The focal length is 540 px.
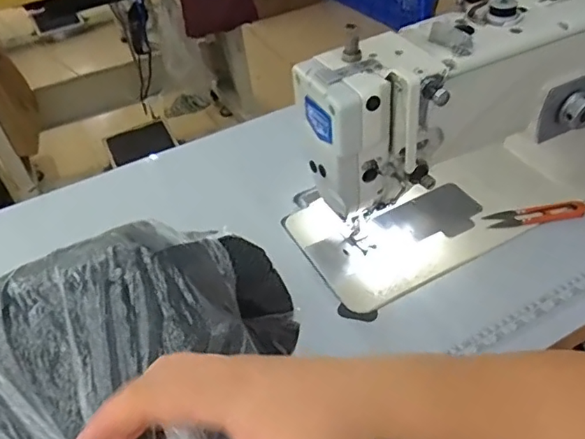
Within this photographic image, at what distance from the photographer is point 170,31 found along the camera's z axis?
162.6 cm

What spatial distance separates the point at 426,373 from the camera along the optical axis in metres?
0.312

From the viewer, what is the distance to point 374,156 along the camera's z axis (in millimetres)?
488

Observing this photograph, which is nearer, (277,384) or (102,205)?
(277,384)

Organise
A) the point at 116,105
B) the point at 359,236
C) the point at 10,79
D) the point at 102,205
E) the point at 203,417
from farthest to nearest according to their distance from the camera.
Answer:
1. the point at 116,105
2. the point at 10,79
3. the point at 102,205
4. the point at 359,236
5. the point at 203,417

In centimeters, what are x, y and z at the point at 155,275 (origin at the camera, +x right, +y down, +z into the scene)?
(-9.8, 4.0, 38.8)

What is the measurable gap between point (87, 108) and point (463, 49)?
1.701 m

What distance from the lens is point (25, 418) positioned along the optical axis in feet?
1.060

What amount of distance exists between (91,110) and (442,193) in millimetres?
1575

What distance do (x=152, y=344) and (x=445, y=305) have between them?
0.313 m

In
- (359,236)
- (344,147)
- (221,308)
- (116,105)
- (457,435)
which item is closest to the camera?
(457,435)

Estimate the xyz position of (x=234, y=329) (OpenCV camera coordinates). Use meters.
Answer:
(-0.043, 0.082, 0.402)

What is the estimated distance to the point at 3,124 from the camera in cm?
164.7

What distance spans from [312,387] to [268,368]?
2.6 cm

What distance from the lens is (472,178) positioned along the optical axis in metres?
0.672

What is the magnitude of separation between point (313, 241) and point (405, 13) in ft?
7.562

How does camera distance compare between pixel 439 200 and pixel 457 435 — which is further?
pixel 439 200

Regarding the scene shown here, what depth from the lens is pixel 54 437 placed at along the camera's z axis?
316 mm

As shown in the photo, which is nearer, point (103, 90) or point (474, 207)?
point (474, 207)

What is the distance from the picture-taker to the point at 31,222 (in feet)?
2.330

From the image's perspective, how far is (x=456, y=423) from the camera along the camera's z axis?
0.305 metres

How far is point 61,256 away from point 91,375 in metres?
0.116

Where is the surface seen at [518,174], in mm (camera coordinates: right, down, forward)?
(299, -60, 698)
